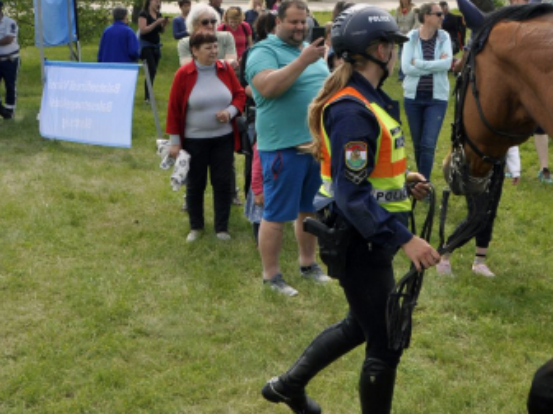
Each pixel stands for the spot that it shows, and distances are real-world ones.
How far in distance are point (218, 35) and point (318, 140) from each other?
487 centimetres

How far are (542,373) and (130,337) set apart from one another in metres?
3.35

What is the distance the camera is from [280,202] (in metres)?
6.44

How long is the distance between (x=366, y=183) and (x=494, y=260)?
377cm

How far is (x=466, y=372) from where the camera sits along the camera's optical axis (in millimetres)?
5139

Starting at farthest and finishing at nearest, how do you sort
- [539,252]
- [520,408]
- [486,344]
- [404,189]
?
[539,252] > [486,344] > [520,408] > [404,189]

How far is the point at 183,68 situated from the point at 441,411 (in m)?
4.16

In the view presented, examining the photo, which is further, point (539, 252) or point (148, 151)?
point (148, 151)

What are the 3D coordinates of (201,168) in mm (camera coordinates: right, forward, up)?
(-673, 7853, 364)

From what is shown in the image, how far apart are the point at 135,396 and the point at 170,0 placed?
2452 cm

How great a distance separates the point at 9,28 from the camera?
14114 millimetres

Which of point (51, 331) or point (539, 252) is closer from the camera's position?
point (51, 331)

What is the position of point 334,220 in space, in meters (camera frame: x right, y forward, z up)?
(0.27, 3.82, -0.06)

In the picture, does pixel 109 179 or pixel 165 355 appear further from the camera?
pixel 109 179

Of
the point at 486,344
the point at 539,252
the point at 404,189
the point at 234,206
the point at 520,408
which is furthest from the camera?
the point at 234,206

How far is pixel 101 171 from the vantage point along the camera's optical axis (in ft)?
34.9

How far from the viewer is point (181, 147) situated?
7.80 meters

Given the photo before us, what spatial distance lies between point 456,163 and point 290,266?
312 centimetres

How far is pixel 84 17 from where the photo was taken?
60.7ft

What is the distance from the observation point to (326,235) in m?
3.76

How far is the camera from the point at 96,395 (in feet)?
16.7

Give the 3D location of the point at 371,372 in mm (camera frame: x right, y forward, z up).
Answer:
(449, 4029, -764)

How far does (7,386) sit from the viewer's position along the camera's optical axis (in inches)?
207
